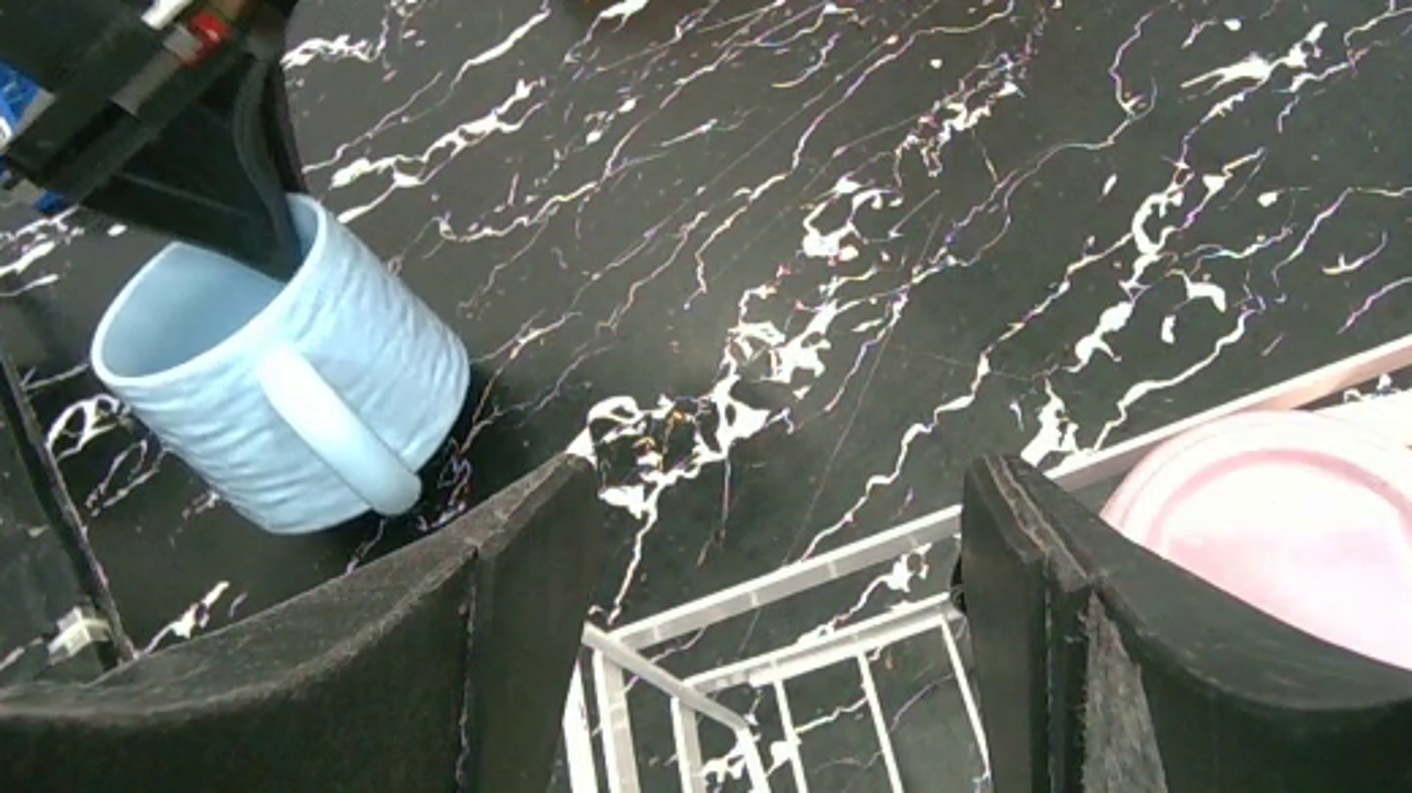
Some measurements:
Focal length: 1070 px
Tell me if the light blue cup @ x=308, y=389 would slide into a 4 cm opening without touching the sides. No
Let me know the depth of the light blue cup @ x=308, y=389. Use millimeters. 337 mm
